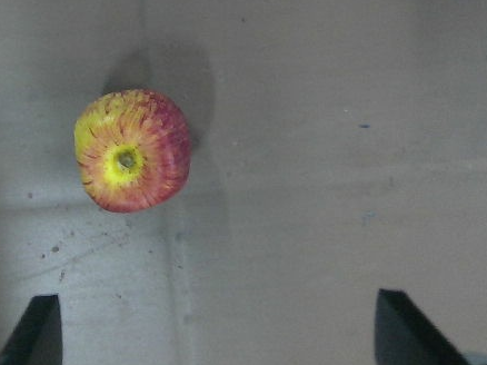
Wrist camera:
Gripper pointing at the apple at <131, 135> with under 2.4 centimeters of offset from its axis?
1: Yes
2: No
2: No
How far is the apple at <131, 135> beyond where the jaws currently end, along the gripper axis?
1: 11.2 centimeters
2: 23.2 centimeters
1: 11.2 centimeters
